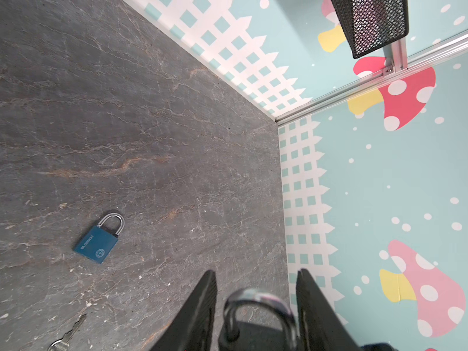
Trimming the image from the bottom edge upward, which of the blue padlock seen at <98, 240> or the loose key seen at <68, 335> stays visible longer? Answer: the blue padlock
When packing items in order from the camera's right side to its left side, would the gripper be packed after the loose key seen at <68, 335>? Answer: no
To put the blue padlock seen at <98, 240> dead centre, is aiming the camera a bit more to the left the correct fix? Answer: yes
